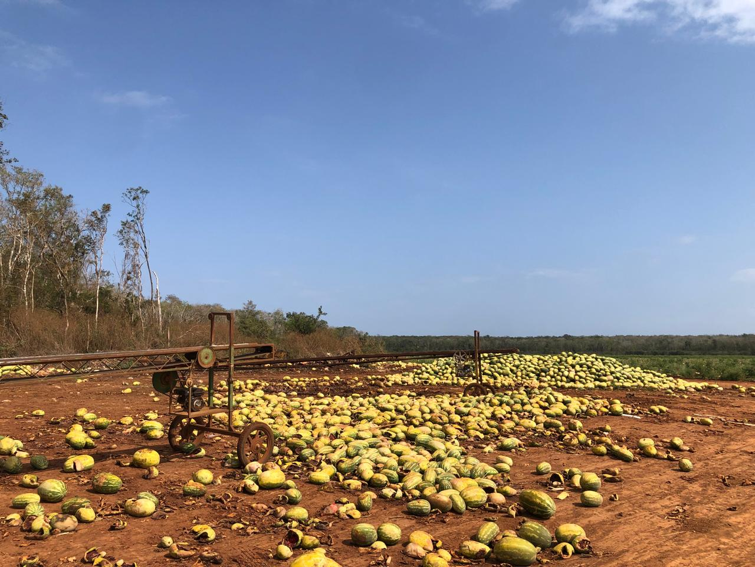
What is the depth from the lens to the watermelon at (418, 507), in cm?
442.2
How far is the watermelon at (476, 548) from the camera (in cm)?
361.5
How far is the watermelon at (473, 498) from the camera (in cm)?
462.5
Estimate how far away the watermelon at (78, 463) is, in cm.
533.2
